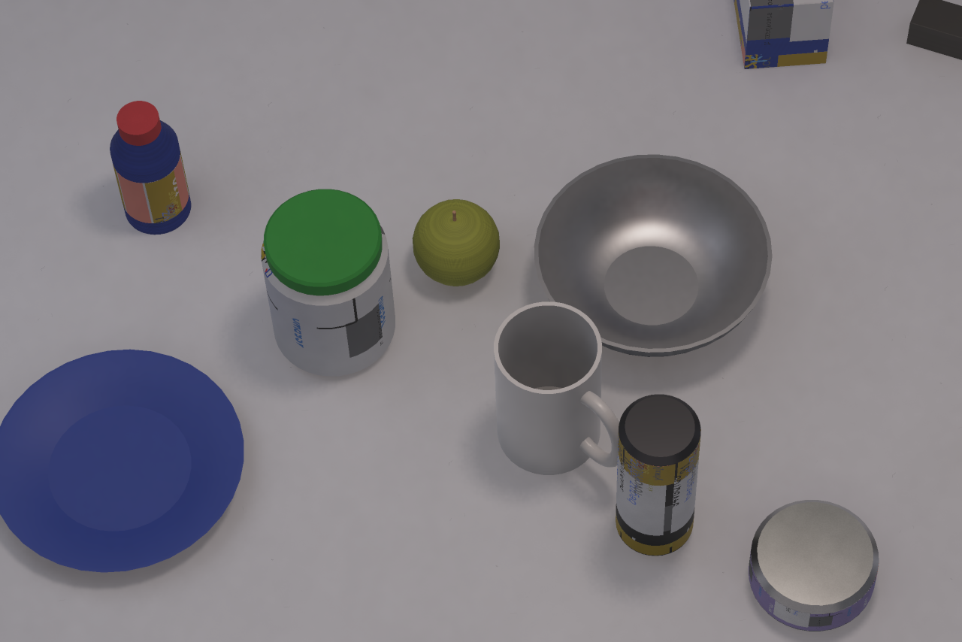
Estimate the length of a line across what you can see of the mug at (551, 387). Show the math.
Real span: about 7.2 cm
Edges: (495, 395), (600, 381)
Span in the image = sqrt((600 - 495)^2 + (395 - 381)^2) = 106 px
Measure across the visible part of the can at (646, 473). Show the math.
Real span: about 5.2 cm
Edges: (617, 472), (696, 477)
Span in the image = sqrt((696 - 617)^2 + (477 - 472)^2) = 79 px
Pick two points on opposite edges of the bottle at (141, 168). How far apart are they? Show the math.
Real span: about 4.8 cm
Edges: (116, 174), (182, 160)
Span in the image = sqrt((182 - 116)^2 + (174 - 160)^2) = 67 px
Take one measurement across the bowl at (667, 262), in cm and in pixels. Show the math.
Real span: about 16.2 cm
Edges: (570, 181), (739, 323)
Span in the image = sqrt((739 - 570)^2 + (323 - 181)^2) = 221 px
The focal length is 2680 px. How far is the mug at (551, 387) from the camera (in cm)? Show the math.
Depth = focal length * real span / span in the image = 2680 * 7.2 / 106 = 182.0 cm
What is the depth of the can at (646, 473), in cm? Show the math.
Depth = focal length * real span / span in the image = 2680 * 5.2 / 79 = 176.4 cm
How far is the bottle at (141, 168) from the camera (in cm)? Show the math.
Depth = focal length * real span / span in the image = 2680 * 4.8 / 67 = 192.0 cm
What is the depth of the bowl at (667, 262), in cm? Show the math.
Depth = focal length * real span / span in the image = 2680 * 16.2 / 221 = 196.5 cm
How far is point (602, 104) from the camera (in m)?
2.028
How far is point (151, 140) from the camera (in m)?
1.897
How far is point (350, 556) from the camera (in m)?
1.830
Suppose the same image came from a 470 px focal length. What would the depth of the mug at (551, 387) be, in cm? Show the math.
Depth = focal length * real span / span in the image = 470 * 7.2 / 106 = 31.9 cm
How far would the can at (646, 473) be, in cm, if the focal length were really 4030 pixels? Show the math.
Depth = focal length * real span / span in the image = 4030 * 5.2 / 79 = 265.3 cm
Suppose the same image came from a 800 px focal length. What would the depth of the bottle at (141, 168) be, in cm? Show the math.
Depth = focal length * real span / span in the image = 800 * 4.8 / 67 = 57.3 cm
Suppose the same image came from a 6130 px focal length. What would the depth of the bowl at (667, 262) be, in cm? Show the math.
Depth = focal length * real span / span in the image = 6130 * 16.2 / 221 = 449.3 cm
